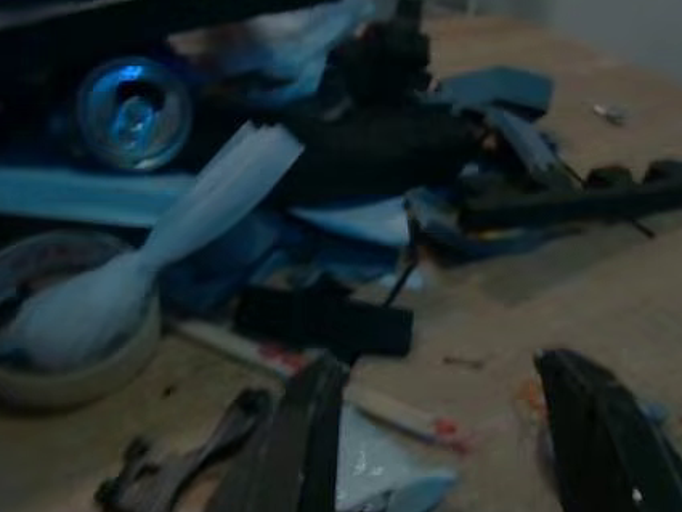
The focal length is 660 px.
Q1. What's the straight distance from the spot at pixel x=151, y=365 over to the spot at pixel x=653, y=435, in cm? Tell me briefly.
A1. ~25.4 centimetres

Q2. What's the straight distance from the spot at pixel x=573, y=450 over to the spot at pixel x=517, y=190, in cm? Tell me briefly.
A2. ~29.0 centimetres

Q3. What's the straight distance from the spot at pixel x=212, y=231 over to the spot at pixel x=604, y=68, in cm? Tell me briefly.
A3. ~53.1 centimetres

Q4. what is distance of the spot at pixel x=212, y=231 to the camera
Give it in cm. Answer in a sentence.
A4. I'd estimate 29.6 centimetres.

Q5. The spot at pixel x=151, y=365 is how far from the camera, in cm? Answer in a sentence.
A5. It's about 30.0 centimetres away.

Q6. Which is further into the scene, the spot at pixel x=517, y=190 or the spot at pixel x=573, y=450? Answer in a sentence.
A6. I'd go with the spot at pixel x=517, y=190.

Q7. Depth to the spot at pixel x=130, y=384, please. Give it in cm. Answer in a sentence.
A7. It's 29.1 centimetres away.

